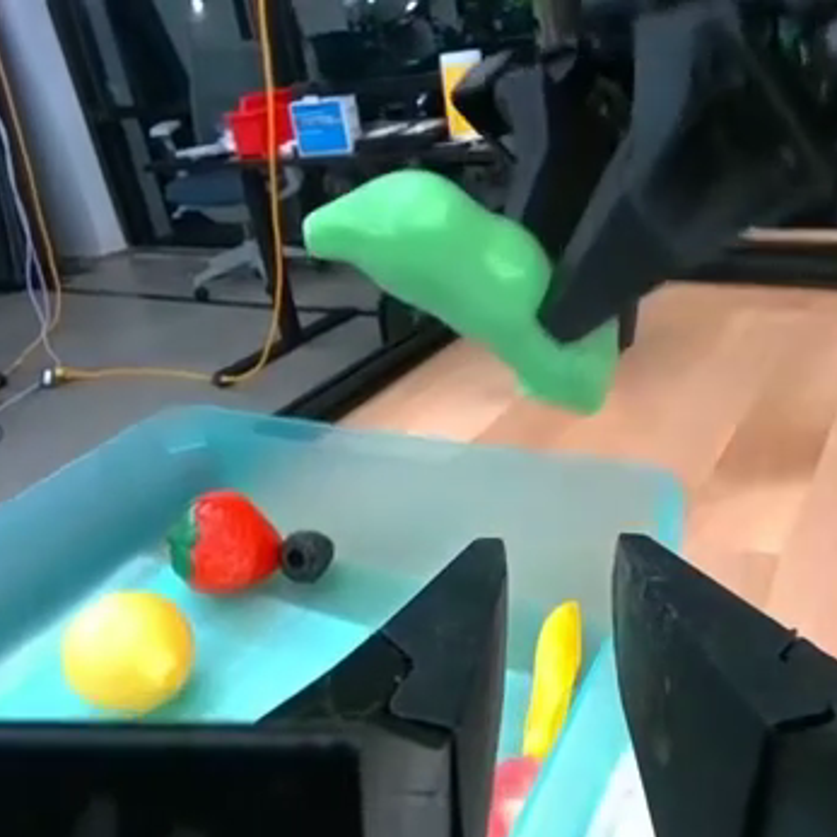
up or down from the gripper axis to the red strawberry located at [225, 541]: down
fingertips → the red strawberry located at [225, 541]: 25.5 cm
